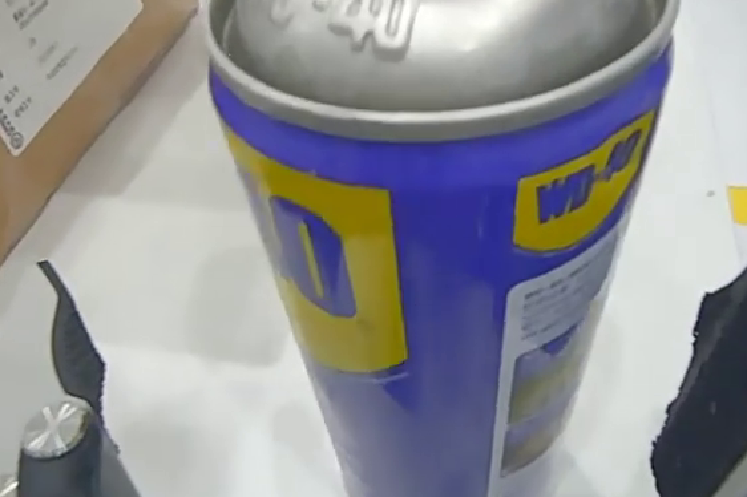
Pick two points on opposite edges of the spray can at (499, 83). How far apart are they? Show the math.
Physical size ≈ 5.5 cm
Opposite edges: (208, 44), (658, 105)
Size in pixels = √((658 − 208)² + (105 − 44)²) = 454 px
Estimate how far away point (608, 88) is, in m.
0.067
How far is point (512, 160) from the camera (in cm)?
6.9
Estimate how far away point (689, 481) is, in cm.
8.7
